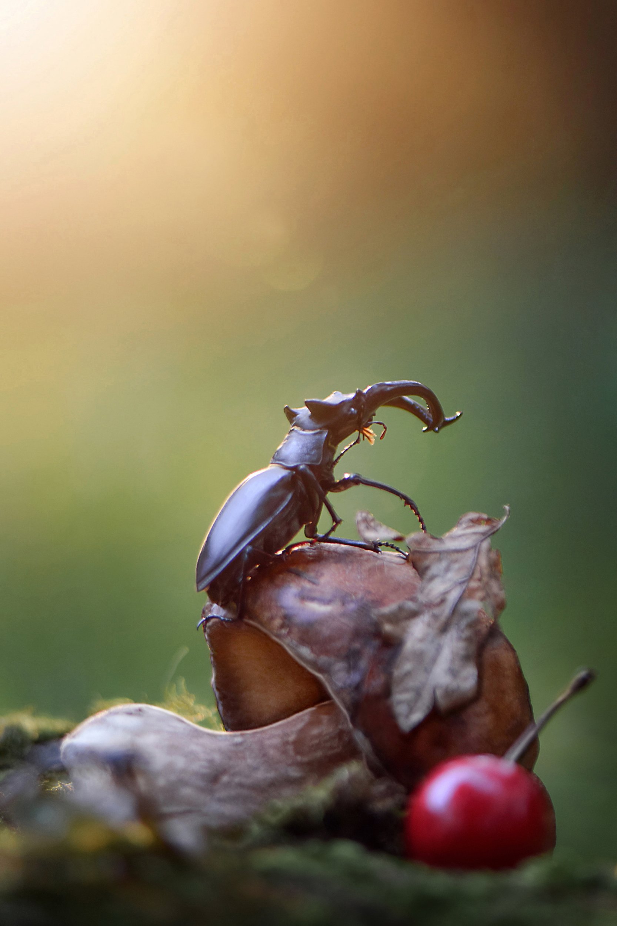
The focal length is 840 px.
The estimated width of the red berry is 2.0 cm.
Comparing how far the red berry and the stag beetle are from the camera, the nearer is the red berry.
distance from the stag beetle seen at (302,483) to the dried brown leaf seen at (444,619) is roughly 4.6 cm
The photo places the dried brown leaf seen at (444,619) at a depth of 15.0 cm.
